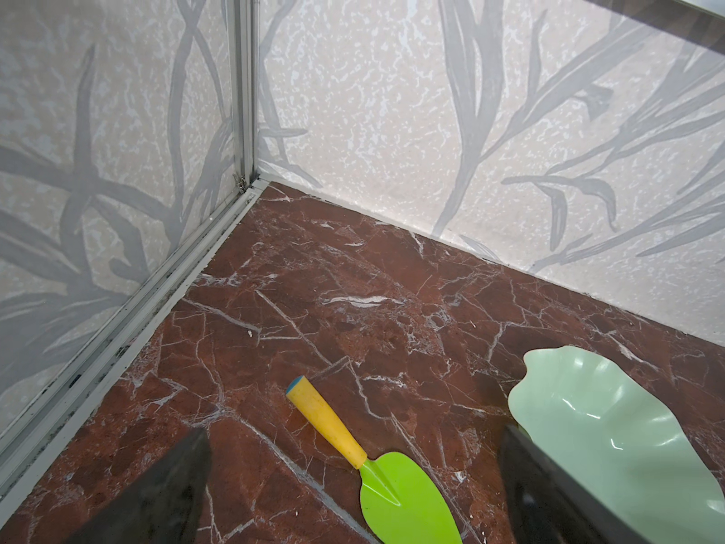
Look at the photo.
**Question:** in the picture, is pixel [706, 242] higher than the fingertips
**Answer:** yes

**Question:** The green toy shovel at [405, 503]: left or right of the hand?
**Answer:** right

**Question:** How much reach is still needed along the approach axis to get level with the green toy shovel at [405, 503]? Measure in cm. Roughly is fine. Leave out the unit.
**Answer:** 11

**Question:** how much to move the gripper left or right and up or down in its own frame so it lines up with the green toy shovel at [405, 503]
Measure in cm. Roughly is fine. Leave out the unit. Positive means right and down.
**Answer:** [5, 24]

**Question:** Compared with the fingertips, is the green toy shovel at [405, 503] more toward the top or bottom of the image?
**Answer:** bottom

